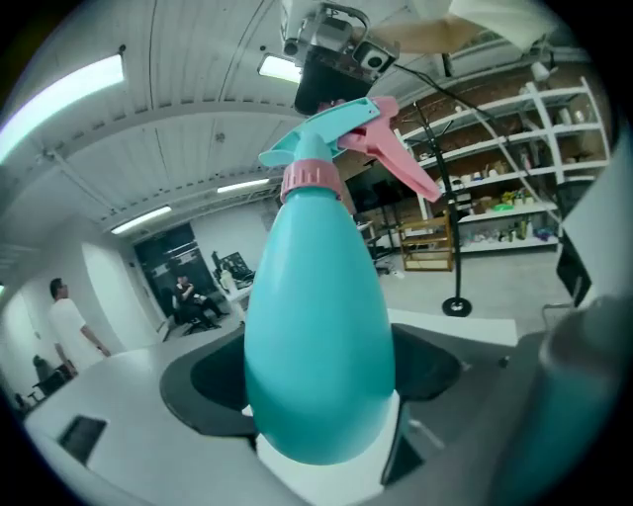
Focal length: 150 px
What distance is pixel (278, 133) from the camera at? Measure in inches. 94.8 in
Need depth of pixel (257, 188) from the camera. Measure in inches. 169.6 in
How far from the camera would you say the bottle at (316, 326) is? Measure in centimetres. 5.6 cm
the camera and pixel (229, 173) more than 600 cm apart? nope
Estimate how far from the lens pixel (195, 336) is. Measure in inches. 92.9 in
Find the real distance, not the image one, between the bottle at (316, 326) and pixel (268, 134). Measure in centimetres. 333.6 cm
